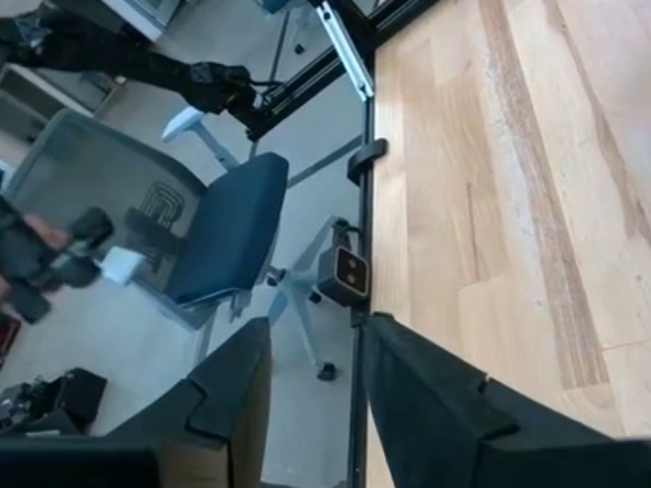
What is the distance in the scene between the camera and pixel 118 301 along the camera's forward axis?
3.477 m

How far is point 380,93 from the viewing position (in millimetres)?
689

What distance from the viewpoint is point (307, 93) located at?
0.851m

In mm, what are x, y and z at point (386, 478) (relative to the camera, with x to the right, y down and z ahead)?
(46, 182, 388)

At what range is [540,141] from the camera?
1.490ft

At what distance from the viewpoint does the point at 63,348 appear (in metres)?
3.846

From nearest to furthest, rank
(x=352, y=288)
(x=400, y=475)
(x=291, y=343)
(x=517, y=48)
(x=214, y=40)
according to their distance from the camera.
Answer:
(x=400, y=475) < (x=352, y=288) < (x=517, y=48) < (x=291, y=343) < (x=214, y=40)

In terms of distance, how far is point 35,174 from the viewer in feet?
4.660

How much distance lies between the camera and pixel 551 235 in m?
0.398

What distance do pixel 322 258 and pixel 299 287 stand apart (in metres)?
1.410

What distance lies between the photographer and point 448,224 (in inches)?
18.80

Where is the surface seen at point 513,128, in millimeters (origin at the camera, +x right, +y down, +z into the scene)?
(173, -107, 484)

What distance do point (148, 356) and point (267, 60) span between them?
2134 millimetres

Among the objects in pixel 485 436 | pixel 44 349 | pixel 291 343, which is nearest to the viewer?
pixel 485 436

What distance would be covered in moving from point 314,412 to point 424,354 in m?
1.618

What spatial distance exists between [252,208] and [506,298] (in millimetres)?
1169

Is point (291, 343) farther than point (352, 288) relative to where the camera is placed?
Yes

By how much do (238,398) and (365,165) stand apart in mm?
570

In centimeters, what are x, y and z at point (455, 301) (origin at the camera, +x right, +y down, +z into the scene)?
(10.7, 4.8, 42.8)

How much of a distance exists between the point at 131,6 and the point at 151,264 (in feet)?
15.679

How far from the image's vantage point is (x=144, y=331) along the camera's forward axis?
2.879 metres

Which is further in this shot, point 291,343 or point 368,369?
point 291,343
